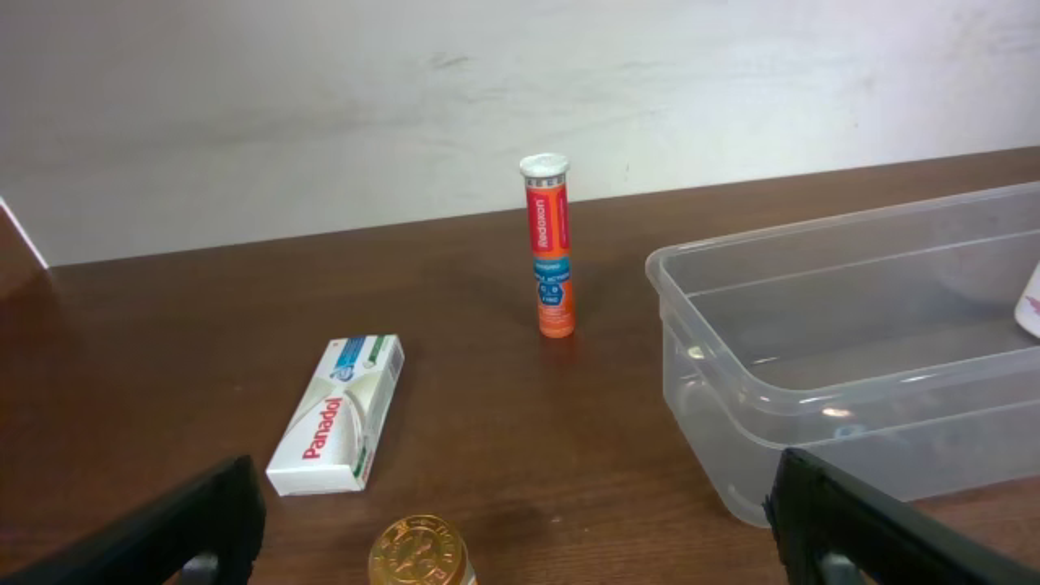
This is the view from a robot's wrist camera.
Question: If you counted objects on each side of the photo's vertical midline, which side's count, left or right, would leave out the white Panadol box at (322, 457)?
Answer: Right.

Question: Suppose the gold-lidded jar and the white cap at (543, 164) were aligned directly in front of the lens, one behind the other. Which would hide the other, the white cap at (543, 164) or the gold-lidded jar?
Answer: The gold-lidded jar.

